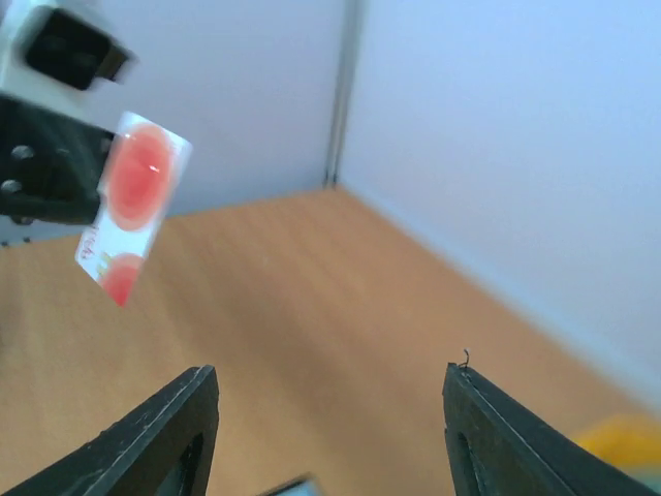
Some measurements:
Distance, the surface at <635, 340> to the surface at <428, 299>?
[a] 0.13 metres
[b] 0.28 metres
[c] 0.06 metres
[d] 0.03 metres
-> b
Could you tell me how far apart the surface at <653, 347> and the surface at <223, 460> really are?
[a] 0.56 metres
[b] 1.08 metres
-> a
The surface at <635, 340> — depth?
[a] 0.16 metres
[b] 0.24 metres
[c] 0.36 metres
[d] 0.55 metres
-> d
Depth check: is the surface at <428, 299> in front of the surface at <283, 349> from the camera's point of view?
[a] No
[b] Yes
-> a
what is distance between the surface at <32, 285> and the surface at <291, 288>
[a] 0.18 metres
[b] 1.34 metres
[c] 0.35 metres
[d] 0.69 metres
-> c
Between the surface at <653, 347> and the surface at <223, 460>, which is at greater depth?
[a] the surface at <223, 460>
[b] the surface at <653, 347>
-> b
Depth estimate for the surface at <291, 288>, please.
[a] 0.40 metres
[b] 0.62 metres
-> b
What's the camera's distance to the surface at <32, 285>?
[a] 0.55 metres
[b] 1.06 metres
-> a
